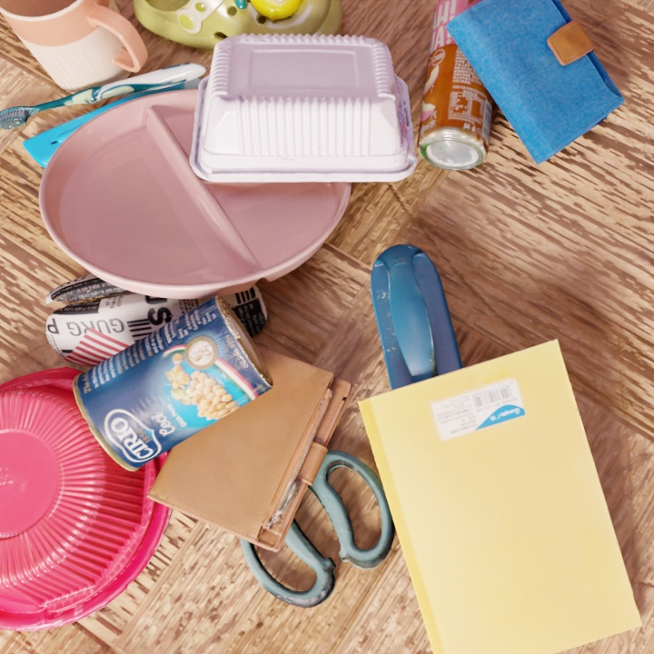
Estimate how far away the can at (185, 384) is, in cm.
56.4
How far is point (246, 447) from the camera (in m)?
0.580
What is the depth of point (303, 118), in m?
0.620
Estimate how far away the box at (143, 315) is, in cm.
64.0
